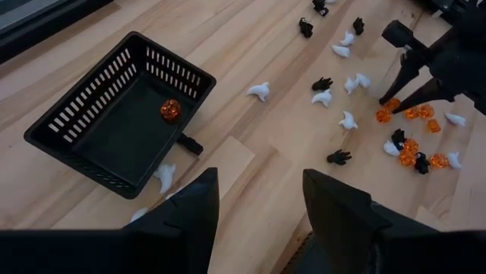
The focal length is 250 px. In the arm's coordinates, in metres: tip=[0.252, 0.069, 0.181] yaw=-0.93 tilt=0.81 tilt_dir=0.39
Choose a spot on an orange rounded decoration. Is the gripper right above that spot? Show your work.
Orange rounded decoration: pixel (171, 106)
Spot straight below the gripper: (211, 225)
Error right in the image ≈ -0.059 m
Error up in the image ≈ 0.133 m
Image right, in the arm's axes = (cos(yaw), sin(yaw)) = (cos(-0.93), sin(-0.93)) = (0.598, -0.802)
Image up, in the arm's axes = (-sin(yaw), cos(yaw)) = (0.802, 0.598)
Move = error right · image right + error up · image up = -0.059 · (0.598, -0.802) + 0.133 · (0.802, 0.598) = (0.071, 0.127) m
Goal = tip + move = (0.252, 0.069) + (0.071, 0.127) = (0.323, 0.196) m
Distance to move = √(0.071² + 0.127²) = 0.145 m
Lined up (within 0.02 m)? 0.145 ≥ 0.02, so no
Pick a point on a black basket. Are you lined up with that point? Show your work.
Black basket: pixel (103, 132)
Spot straight below the gripper: (211, 225)
Error right in the image ≈ -0.131 m
Error up in the image ≈ 0.097 m
Image right, in the arm's axes = (cos(yaw), sin(yaw)) = (cos(-0.93), sin(-0.93)) = (0.598, -0.802)
Image up, in the arm's axes = (-sin(yaw), cos(yaw)) = (0.802, 0.598)
Move = error right · image right + error up · image up = -0.131 · (0.598, -0.802) + 0.097 · (0.802, 0.598) = (-0.001, 0.163) m
Goal = tip + move = (0.252, 0.069) + (-0.001, 0.163) = (0.251, 0.232) m
Distance to move = √((-0.001)² + 0.163²) = 0.163 m
Lined up (within 0.02 m)? 0.163 ≥ 0.02, so no
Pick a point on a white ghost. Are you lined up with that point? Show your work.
White ghost: pixel (260, 90)
Spot straight below the gripper: (211, 225)
Error right in the image ≈ 0.057 m
Error up in the image ≈ 0.180 m
Image right, in the arm's axes = (cos(yaw), sin(yaw)) = (cos(-0.93), sin(-0.93)) = (0.598, -0.802)
Image up, in the arm's axes = (-sin(yaw), cos(yaw)) = (0.802, 0.598)
Move = error right · image right + error up · image up = 0.057 · (0.598, -0.802) + 0.180 · (0.802, 0.598) = (0.178, 0.062) m
Goal = tip + move = (0.252, 0.069) + (0.178, 0.062) = (0.430, 0.131) m
Distance to move = √(0.178² + 0.062²) = 0.188 m
Lined up (within 0.02 m)? 0.188 ≥ 0.02, so no
